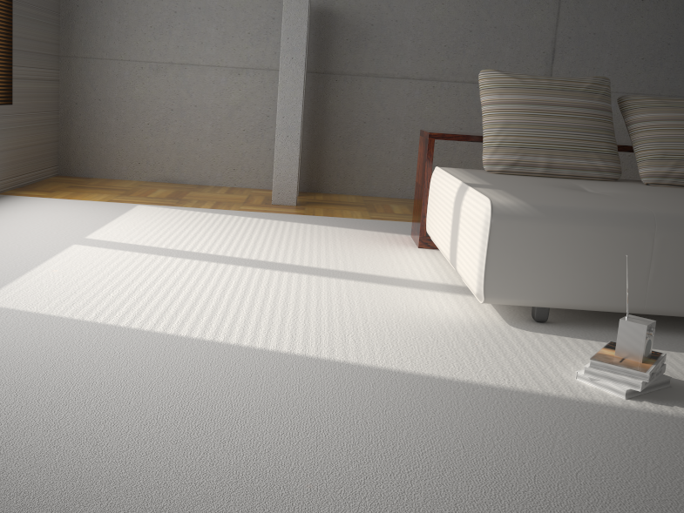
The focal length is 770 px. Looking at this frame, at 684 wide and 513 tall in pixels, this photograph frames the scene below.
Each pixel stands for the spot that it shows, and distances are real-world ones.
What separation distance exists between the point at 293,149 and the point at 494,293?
10.5ft

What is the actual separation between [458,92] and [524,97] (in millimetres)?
2547

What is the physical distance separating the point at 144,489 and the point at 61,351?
0.97 meters

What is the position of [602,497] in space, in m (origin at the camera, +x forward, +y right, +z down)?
(1.89, 0.62, 0.57)

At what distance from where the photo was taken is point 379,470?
75.6 inches

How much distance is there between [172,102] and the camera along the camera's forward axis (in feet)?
22.7

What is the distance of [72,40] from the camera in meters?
6.77

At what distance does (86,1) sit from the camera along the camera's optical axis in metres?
6.71

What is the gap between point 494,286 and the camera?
3.22 meters

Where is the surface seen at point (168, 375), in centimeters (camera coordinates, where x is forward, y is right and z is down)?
(241, -54, 37)

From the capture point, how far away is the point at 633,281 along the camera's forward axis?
3.23 m

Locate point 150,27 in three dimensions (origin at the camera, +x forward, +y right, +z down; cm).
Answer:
(677, -172, -206)

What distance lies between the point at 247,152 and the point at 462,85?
2048 mm

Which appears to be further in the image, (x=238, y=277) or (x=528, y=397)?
(x=238, y=277)

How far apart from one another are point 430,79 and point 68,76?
10.8 feet

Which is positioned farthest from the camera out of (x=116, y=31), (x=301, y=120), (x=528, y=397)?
(x=116, y=31)

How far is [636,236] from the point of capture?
10.5 feet

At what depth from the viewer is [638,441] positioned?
7.31ft

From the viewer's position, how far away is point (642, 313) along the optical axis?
10.8ft

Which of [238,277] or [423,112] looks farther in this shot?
[423,112]

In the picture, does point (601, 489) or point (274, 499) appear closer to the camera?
point (274, 499)

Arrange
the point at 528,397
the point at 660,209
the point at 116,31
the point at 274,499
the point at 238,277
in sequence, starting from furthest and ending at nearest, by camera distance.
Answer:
the point at 116,31 → the point at 238,277 → the point at 660,209 → the point at 528,397 → the point at 274,499

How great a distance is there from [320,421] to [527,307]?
171 cm
